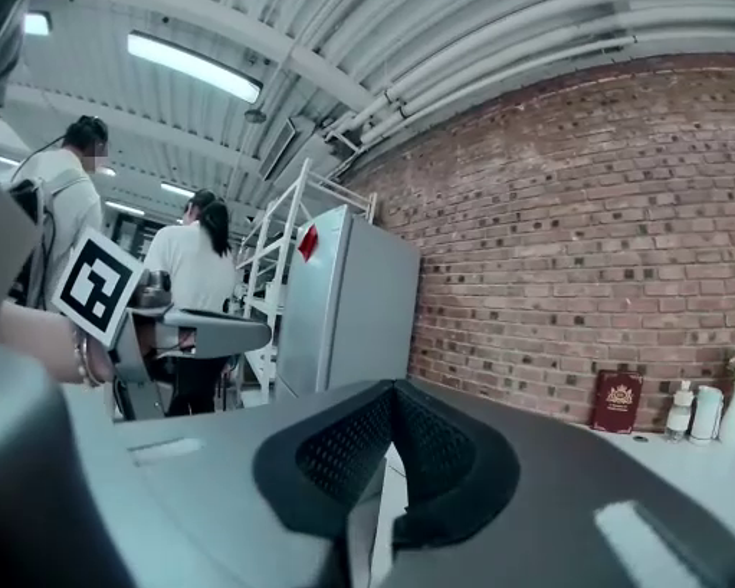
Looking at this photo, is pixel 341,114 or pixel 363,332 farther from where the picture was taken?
pixel 341,114
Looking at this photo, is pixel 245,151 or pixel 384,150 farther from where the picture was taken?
pixel 245,151
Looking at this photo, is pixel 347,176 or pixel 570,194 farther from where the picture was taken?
pixel 347,176
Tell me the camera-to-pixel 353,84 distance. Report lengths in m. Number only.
1.29
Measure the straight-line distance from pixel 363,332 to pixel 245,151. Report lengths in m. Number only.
3.09
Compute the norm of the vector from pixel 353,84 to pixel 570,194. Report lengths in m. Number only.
1.74
